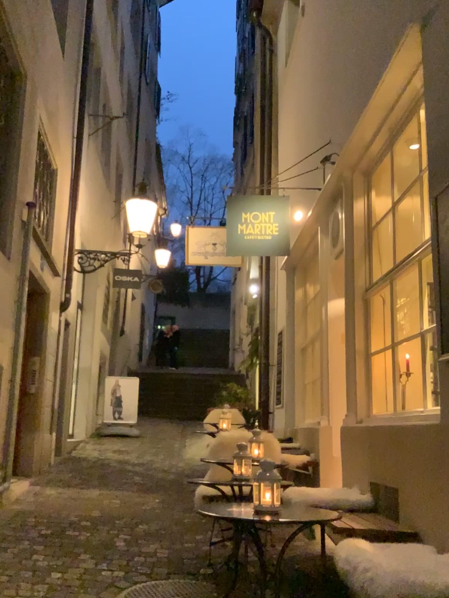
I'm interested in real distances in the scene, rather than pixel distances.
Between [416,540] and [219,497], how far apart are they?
5.93ft

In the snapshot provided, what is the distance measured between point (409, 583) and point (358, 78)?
11.0 feet

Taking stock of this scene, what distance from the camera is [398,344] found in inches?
156

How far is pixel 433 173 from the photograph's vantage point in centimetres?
276

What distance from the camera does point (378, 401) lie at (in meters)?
4.18

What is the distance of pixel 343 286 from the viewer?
194 inches

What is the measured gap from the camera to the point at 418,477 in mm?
2976

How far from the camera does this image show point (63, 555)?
13.6 ft

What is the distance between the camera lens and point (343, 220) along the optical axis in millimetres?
4999

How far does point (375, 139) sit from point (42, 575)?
11.7 feet

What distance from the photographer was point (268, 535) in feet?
13.7

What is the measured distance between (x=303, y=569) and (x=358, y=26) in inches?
143

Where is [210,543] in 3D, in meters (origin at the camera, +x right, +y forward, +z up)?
(-0.10, 4.58, -1.83)

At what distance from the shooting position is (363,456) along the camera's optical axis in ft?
13.1

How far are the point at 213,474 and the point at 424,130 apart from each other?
2.92 m

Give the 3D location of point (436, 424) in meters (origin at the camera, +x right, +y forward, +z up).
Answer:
(0.96, 2.82, -0.58)

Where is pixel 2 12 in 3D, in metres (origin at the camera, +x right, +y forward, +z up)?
(-1.64, 4.62, 2.12)
